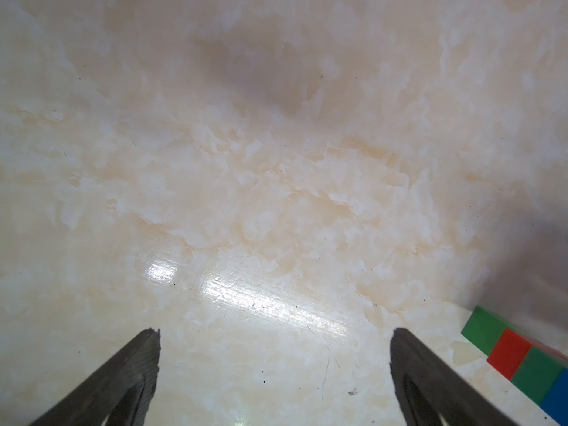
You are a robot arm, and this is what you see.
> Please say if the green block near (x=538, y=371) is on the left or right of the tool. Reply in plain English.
That's right.
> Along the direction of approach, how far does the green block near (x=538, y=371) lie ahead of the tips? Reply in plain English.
4.5 cm or so.
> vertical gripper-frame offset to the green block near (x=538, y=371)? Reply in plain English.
Nudge it 9.0 cm down.
